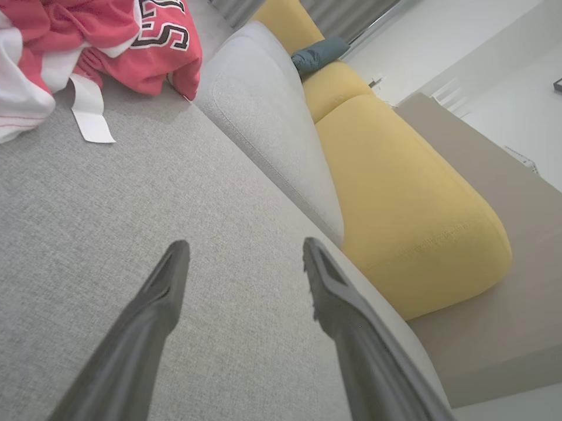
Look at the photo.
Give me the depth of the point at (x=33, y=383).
0.110 m
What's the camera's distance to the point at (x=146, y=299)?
0.072 m
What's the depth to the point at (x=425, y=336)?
0.891 m
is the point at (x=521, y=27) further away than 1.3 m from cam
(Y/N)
Y
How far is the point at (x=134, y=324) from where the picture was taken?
0.064 m
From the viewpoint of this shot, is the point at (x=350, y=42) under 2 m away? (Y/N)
N
